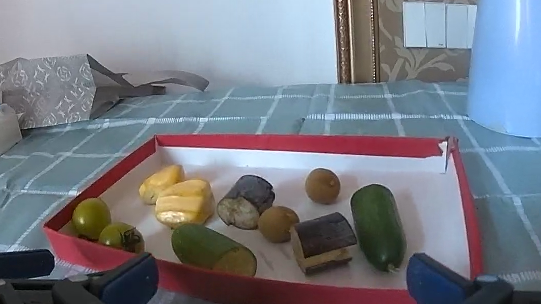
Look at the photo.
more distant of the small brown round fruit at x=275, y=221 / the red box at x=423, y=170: the red box
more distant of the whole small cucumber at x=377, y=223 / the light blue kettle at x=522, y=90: the light blue kettle
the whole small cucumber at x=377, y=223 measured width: 3.1 cm
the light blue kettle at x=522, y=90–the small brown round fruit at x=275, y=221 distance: 35.3 cm
